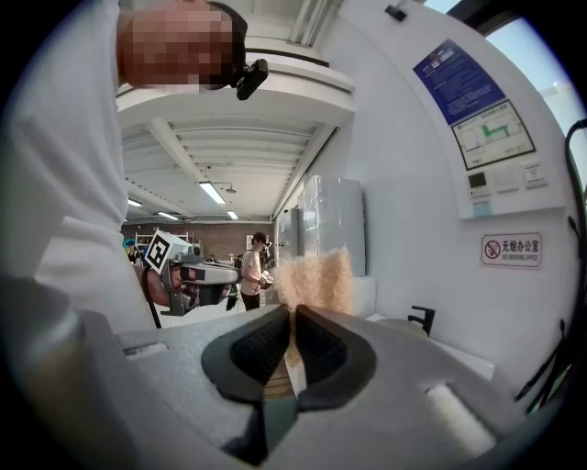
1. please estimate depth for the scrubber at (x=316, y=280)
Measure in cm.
11.2
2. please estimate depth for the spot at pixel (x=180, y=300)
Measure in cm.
19.9
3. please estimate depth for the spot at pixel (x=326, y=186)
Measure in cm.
87.6
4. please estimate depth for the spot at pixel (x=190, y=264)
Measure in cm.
20.8
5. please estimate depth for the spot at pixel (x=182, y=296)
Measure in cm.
20.4
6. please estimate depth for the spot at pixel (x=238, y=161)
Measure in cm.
220.6
